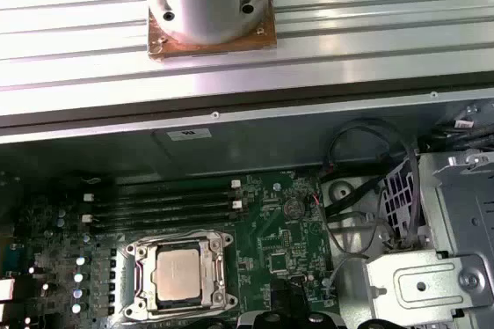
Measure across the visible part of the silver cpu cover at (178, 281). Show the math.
True span ≈ 7.4 cm
Endpoints: (174, 234), (182, 317)
Span in the image = sqrt((182 - 174)^2 + (317 - 234)^2) = 83 px
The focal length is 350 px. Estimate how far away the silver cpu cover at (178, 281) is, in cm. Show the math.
Distance = focal length * true span / span in the image = 350 * 7.4 / 83 = 31.2 cm
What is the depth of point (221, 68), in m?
0.238
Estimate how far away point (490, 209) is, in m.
0.257
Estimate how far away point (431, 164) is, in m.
0.266
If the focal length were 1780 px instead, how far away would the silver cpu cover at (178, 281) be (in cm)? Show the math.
Distance = focal length * true span / span in the image = 1780 * 7.4 / 83 = 158.7 cm
